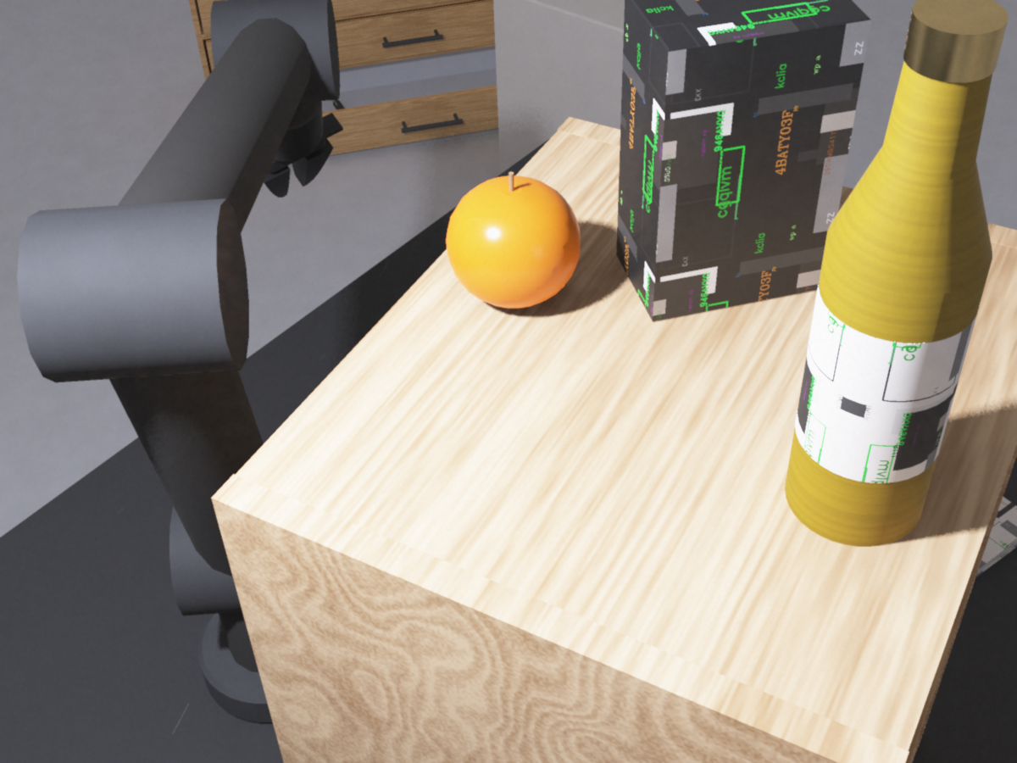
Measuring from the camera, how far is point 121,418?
221.8 cm

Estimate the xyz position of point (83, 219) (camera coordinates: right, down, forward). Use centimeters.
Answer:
(-22.5, -8.5, 68.5)

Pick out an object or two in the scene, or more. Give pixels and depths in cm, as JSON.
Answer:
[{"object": "box", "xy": [733, 146], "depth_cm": 60.7}]

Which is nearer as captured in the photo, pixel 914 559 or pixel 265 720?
pixel 914 559

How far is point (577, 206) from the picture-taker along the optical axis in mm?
746

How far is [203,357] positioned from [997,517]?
78.6 centimetres

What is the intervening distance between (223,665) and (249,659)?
3.2 centimetres

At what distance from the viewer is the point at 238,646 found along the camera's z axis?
1031 millimetres

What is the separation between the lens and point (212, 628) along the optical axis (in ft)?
3.547

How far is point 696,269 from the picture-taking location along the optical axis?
651 millimetres

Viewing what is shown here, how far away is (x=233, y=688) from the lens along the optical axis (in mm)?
1037

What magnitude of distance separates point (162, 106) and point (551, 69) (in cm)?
102.5

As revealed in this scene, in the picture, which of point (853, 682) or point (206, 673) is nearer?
point (853, 682)

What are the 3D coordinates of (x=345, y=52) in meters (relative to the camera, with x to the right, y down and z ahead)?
(-0.355, -0.716, 2.820)

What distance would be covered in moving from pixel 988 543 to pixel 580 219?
0.613 m

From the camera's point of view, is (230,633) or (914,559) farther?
(230,633)

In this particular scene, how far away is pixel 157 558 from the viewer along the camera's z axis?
1185mm

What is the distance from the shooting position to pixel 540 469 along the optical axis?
1.947ft
